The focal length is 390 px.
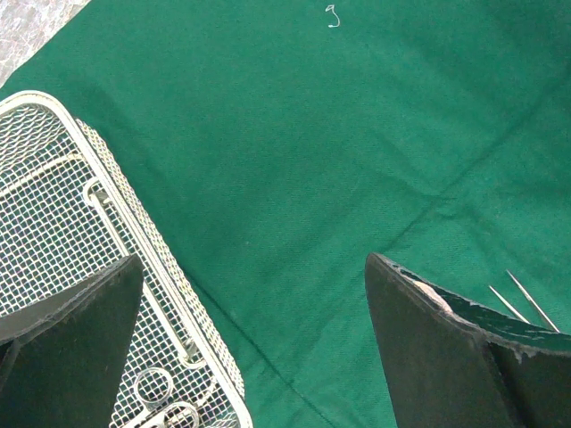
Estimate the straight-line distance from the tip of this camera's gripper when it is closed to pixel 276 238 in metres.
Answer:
0.137

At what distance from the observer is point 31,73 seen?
28.4 cm

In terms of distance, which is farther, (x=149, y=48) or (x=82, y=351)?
(x=149, y=48)

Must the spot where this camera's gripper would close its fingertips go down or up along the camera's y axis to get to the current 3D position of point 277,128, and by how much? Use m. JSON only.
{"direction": "up", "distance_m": 0.083}

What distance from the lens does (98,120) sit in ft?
0.932

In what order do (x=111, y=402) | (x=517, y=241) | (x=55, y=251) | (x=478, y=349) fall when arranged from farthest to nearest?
1. (x=517, y=241)
2. (x=55, y=251)
3. (x=111, y=402)
4. (x=478, y=349)

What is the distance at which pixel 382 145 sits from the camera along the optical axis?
0.967 feet

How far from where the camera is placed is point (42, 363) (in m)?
0.076

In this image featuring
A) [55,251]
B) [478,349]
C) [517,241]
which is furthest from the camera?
[517,241]

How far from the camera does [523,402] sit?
64 millimetres

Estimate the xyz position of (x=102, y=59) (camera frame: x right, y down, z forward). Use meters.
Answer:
(-0.142, -0.120, 0.287)

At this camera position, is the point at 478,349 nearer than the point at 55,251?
Yes

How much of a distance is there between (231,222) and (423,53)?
7.66 inches

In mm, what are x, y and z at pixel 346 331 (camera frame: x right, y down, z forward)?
(44, 85, 284)

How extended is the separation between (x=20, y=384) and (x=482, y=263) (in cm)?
29.6

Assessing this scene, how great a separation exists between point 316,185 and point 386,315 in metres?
0.173

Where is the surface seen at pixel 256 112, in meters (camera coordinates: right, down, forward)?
(-0.023, -0.076, 0.291)

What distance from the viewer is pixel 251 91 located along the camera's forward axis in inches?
11.49

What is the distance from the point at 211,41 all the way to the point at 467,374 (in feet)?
0.935

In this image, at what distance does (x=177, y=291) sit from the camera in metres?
0.214

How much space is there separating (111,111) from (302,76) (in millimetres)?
149

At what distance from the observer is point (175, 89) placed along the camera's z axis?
289 millimetres

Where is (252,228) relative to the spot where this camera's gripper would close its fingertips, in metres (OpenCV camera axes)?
(-0.011, -0.008, 0.136)

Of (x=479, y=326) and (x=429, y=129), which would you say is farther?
(x=429, y=129)

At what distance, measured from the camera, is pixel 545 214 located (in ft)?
0.976

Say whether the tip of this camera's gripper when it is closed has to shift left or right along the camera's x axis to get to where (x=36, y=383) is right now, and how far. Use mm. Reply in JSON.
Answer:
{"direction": "left", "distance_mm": 37}

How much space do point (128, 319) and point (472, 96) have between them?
28.8 cm
